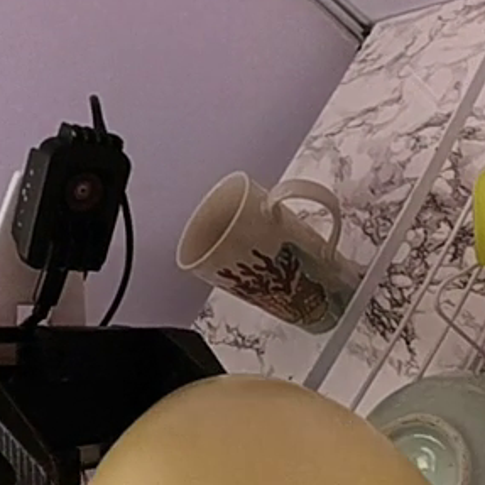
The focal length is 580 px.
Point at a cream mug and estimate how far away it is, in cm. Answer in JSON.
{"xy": [245, 242], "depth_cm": 43.7}
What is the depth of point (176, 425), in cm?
9.1
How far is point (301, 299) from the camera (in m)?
0.48
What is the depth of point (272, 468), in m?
0.07
